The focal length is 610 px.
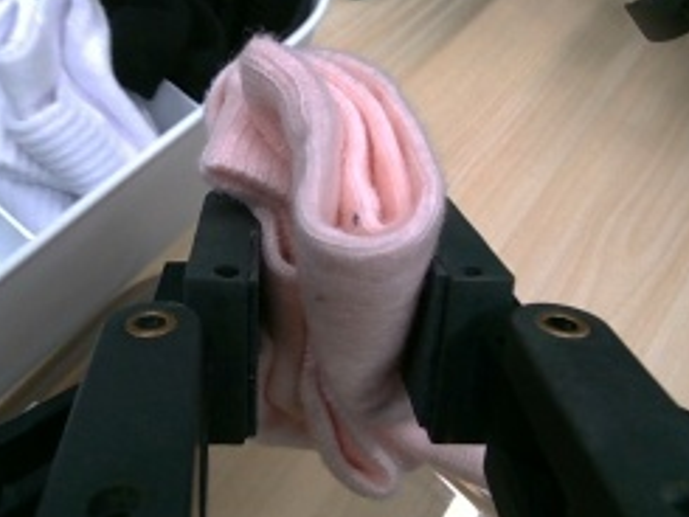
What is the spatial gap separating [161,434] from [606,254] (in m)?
0.242

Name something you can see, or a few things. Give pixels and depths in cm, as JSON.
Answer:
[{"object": "white roll", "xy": [23, 51], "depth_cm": 13.9}, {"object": "folded pink cloth", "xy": [330, 217], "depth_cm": 8.2}]

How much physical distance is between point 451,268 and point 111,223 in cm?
9.8

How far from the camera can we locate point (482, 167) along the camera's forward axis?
0.880ft

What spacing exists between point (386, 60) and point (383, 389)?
0.218 meters

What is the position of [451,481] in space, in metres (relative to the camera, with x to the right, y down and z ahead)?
(0.033, 0.071, 0.202)

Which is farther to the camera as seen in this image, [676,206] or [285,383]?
[676,206]

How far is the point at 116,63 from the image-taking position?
0.164 metres

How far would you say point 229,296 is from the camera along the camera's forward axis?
0.078 metres

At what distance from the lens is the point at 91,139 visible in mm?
157

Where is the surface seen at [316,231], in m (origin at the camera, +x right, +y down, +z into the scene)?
(-0.004, -0.003, 0.078)

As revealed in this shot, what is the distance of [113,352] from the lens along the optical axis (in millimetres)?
65

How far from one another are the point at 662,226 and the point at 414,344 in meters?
0.227

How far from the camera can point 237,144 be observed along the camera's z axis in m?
0.091

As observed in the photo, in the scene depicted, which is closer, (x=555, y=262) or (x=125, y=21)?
(x=125, y=21)

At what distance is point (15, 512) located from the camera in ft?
0.200

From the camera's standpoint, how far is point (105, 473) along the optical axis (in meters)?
0.051

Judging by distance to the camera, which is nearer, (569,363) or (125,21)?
(569,363)
